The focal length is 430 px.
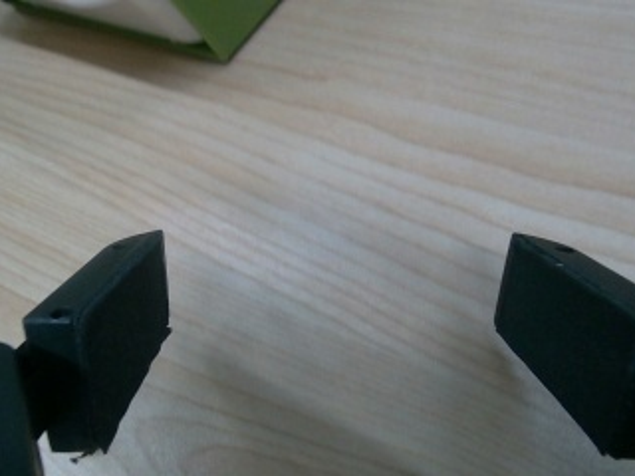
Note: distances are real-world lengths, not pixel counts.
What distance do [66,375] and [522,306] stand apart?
0.081 meters

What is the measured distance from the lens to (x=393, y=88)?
157 millimetres

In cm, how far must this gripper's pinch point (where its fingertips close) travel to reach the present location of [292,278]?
1.2

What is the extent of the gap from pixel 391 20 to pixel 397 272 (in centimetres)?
11.6

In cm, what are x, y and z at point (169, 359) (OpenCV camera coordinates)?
(-3.9, 3.2, 11.0)

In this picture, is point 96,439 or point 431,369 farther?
point 431,369

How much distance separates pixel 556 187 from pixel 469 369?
62 millimetres

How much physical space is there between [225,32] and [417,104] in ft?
0.252

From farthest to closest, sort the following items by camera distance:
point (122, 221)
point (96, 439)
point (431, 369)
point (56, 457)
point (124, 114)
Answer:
point (124, 114) → point (122, 221) → point (431, 369) → point (56, 457) → point (96, 439)

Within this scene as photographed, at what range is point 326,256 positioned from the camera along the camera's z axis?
0.123 meters

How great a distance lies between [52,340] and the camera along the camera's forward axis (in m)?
0.059

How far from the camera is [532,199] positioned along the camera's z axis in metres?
0.128

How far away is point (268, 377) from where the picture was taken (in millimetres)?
107

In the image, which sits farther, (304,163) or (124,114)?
(124,114)

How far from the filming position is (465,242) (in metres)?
0.123

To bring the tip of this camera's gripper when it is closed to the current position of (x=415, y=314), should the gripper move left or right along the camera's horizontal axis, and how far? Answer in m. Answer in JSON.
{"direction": "right", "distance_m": 0.024}

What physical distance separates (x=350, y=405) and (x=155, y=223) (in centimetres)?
8.0

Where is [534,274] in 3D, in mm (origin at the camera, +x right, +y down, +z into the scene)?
(41, 7, 83)

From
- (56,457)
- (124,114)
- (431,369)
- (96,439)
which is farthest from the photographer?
(124,114)

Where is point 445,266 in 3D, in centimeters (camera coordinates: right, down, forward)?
(3.4, 0.8, 11.9)

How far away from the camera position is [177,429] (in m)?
0.102

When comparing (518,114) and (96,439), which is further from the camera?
(518,114)

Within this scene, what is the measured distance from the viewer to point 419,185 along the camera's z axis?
0.134 metres

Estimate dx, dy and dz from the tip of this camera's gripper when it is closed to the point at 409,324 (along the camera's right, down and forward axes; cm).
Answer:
(2.2, 1.6, -0.1)

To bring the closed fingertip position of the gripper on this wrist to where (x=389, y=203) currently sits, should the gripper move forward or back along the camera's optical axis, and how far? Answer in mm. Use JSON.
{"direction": "forward", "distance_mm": 18}

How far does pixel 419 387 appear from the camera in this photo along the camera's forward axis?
10.3 cm

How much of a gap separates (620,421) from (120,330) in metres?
0.079
